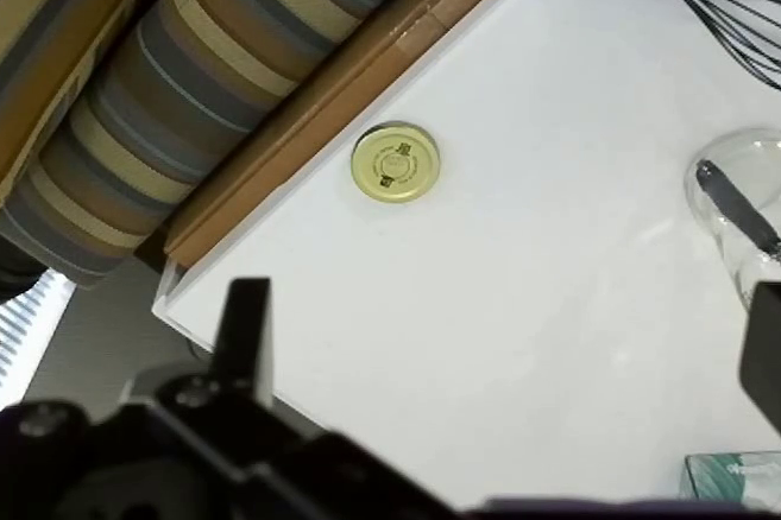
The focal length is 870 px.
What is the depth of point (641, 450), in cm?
82.8
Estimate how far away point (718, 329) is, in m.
0.74
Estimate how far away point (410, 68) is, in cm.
65.0
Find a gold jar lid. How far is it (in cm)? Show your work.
Location: (395, 158)
Endpoints: (352, 162), (439, 162)
Size in pixels = 439 - 352 = 87 px
Physical size ≈ 6.5 cm
Depth = focal length * physical size / size in pixels = 870 * 6.5 / 87 = 65.0 cm
